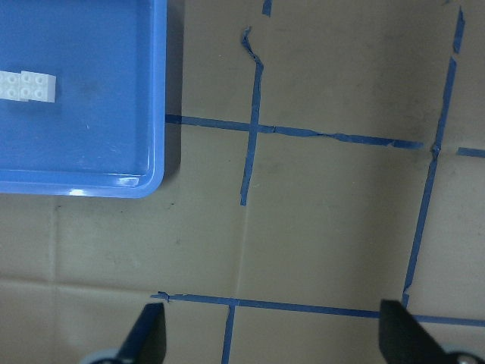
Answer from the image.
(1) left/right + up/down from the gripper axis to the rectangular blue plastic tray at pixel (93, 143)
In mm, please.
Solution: left 203mm and up 74mm
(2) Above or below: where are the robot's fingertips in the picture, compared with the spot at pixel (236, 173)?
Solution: below
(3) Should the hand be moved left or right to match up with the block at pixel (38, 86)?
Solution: left
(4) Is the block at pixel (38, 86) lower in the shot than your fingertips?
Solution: no
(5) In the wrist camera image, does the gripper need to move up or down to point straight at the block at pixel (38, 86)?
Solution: up
